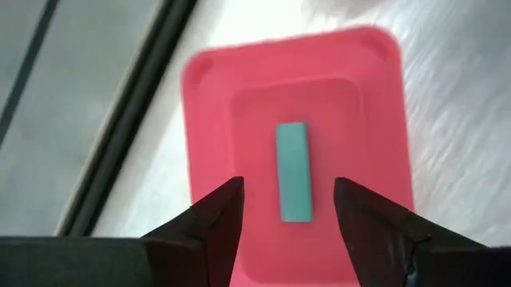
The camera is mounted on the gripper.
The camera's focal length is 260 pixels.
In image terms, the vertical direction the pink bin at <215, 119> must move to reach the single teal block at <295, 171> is down.
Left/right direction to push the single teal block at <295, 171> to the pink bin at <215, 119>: left.
